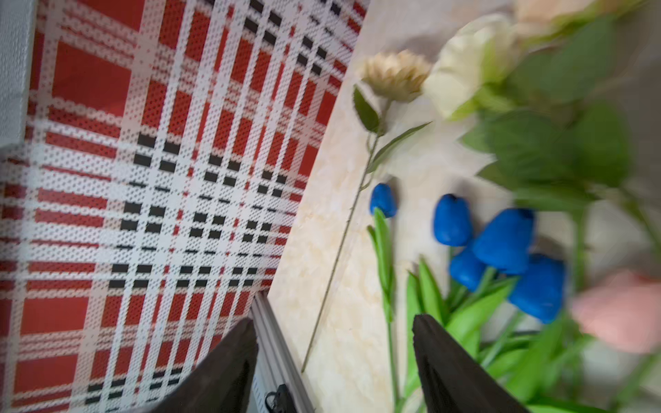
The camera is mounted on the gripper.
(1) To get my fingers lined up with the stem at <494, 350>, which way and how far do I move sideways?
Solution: right: 12.3 cm
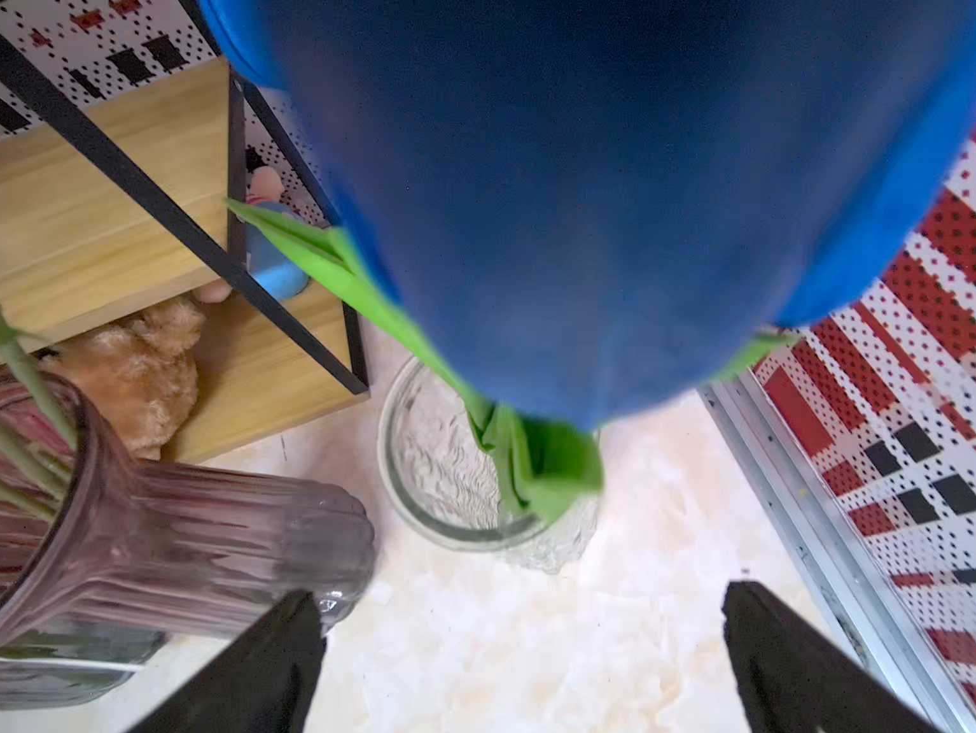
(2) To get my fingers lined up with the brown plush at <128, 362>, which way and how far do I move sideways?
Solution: left: 29.2 cm
